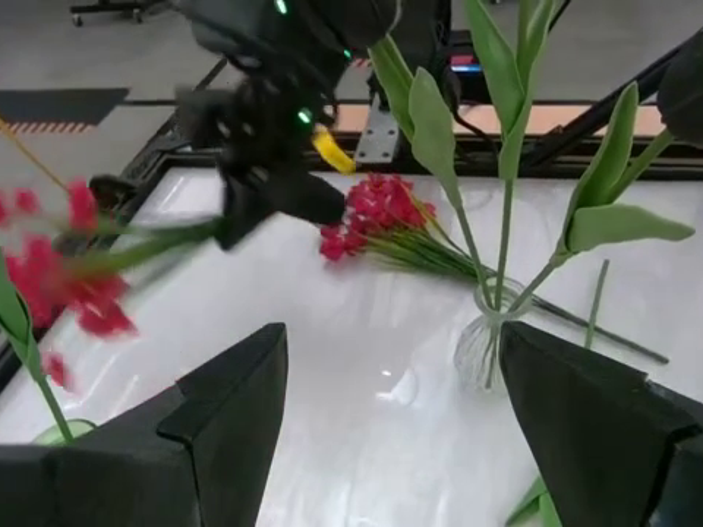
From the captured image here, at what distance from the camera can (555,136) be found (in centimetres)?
55.7

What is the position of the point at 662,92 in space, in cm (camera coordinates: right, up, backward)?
(9.6, 5.3, -14.6)

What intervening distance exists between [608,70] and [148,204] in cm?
247.8

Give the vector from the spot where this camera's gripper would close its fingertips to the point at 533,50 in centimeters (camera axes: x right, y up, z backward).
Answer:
(8.8, 13.4, -14.4)

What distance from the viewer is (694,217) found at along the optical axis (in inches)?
20.11

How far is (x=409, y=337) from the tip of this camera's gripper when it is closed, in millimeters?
346

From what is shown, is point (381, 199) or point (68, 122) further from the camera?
point (68, 122)

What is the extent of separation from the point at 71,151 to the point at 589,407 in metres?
2.882

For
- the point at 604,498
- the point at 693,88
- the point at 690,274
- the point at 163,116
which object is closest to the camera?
the point at 604,498

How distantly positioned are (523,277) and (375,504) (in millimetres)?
262

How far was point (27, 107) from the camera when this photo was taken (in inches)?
113.42

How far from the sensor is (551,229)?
522mm

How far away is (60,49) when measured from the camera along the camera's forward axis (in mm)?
3486

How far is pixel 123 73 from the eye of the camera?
3.040 m

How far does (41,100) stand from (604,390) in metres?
3.614

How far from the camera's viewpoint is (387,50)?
0.203m

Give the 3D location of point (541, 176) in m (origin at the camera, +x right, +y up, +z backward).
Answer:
(0.230, 0.106, -0.577)

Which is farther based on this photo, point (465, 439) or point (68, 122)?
point (68, 122)

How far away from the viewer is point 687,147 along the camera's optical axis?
1.860ft

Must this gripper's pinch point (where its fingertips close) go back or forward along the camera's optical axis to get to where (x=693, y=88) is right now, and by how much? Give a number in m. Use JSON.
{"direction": "forward", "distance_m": 0.028}

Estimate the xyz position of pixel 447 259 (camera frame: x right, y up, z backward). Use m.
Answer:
(0.098, 0.004, -0.490)

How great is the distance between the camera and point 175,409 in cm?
6.5

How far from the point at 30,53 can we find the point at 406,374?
4248mm

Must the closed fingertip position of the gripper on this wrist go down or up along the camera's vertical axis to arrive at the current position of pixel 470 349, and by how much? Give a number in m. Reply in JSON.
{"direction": "down", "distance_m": 0.047}

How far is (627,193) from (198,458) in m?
0.600

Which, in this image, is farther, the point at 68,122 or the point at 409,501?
the point at 68,122

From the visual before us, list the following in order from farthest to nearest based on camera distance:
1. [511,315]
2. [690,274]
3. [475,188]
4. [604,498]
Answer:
[475,188] → [690,274] → [511,315] → [604,498]
